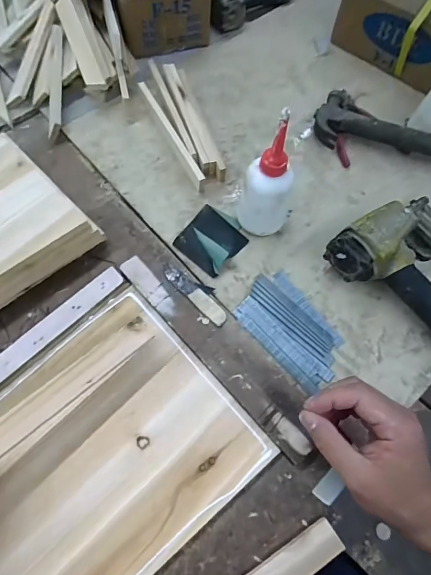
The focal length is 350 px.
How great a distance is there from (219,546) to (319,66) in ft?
2.272

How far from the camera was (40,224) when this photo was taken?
1.305 feet

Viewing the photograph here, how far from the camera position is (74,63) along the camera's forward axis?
52.2 cm

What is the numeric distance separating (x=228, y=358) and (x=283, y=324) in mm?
82

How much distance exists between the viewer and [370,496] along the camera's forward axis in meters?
0.278

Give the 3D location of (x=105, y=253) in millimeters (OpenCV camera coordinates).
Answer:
(-138, -43, 438)

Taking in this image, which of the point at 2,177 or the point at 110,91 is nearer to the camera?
the point at 2,177

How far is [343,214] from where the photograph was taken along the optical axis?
481 millimetres

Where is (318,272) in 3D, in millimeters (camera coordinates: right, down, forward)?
(131, -20, 444)

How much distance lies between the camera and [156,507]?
1.058 ft

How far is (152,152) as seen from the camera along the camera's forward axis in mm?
513

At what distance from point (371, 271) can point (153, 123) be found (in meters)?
0.382

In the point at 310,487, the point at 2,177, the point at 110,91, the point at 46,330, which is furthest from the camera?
the point at 110,91

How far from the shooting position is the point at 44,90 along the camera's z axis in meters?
0.530

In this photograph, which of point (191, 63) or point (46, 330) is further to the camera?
point (191, 63)

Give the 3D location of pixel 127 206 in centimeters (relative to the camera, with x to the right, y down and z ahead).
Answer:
(-11.8, -10.9, 47.1)

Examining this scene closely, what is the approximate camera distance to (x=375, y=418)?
11.15 inches

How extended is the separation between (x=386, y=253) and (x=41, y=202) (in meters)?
0.399

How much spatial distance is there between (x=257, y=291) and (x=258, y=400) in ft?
0.432

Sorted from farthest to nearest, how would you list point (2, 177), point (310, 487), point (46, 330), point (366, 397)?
1. point (2, 177)
2. point (46, 330)
3. point (310, 487)
4. point (366, 397)

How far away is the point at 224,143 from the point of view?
526 mm

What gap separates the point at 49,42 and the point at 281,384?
60.2 cm

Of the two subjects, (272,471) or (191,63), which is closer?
(272,471)
